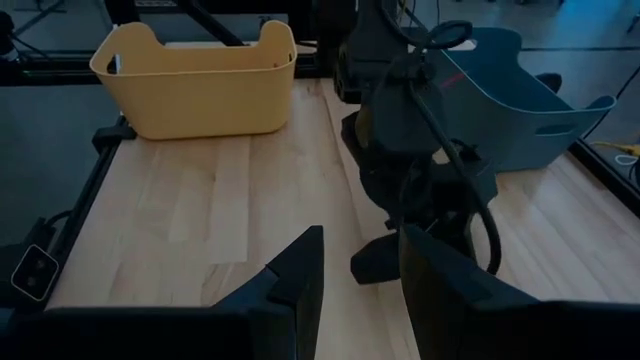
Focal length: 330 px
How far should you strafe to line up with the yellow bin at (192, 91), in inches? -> left by 7.4
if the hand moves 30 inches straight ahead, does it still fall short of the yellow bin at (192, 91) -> no
